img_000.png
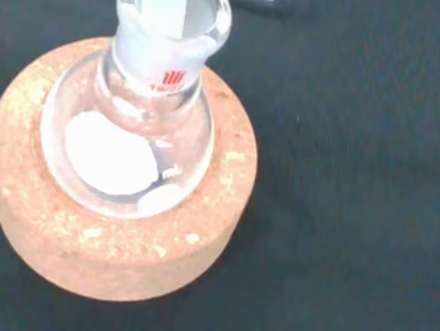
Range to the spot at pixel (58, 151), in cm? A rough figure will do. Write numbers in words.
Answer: twenty-two centimetres
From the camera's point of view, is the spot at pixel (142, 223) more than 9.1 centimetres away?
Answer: yes
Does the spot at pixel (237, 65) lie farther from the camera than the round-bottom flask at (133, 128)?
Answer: yes
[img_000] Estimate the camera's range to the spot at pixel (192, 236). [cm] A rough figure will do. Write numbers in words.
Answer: twenty-three centimetres
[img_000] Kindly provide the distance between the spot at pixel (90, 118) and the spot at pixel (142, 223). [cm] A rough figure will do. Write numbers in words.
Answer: three centimetres
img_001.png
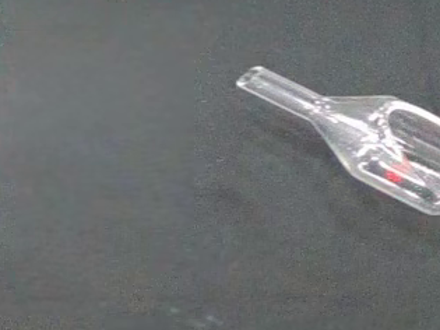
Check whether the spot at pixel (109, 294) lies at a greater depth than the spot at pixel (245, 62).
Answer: no
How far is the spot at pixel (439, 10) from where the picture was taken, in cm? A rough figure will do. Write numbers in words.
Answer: forty-one centimetres
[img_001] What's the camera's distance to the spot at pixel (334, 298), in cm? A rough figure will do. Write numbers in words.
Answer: thirty-one centimetres
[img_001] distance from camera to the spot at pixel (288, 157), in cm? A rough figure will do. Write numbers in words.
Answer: thirty-five centimetres
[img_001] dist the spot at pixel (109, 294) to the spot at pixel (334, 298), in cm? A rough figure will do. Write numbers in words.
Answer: eight centimetres
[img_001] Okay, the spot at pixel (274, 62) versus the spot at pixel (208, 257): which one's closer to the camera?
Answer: the spot at pixel (208, 257)
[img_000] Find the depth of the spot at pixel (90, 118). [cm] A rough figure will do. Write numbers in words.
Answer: twenty-two centimetres
